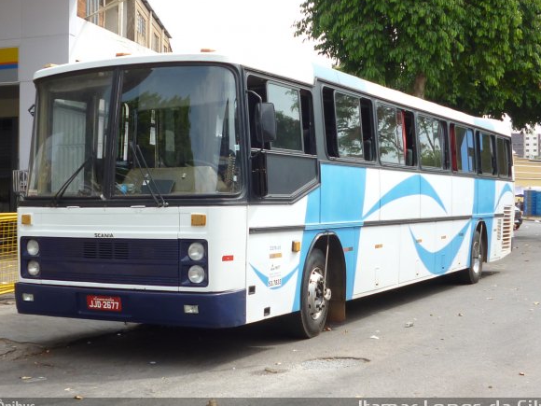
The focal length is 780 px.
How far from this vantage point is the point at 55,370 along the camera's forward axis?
7.75 m

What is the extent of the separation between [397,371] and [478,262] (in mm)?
8760

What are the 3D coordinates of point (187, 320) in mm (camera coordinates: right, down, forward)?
(-781, 1112, 7426)

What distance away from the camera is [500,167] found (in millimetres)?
17322

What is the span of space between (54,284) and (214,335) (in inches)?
89.4

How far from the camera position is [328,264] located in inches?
385

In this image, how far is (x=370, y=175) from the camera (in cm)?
1065

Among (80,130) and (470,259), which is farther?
(470,259)

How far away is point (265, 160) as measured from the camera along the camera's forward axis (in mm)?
7887

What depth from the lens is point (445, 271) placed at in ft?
45.5

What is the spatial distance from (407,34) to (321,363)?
50.2 feet

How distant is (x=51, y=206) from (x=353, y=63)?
1625 centimetres

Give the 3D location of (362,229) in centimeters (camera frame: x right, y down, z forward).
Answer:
(122, 35, 1040)

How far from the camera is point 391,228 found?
11404mm

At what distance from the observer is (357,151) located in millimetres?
10346

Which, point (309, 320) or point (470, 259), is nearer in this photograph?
point (309, 320)

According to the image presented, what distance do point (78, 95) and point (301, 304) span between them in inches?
132

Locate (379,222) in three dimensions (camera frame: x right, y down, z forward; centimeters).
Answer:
(152, 27, 1095)

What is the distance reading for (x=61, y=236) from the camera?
8.03m

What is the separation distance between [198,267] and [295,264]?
5.19 feet

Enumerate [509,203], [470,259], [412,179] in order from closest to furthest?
[412,179]
[470,259]
[509,203]

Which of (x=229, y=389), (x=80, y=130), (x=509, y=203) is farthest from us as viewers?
(x=509, y=203)

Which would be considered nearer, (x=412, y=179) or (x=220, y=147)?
(x=220, y=147)
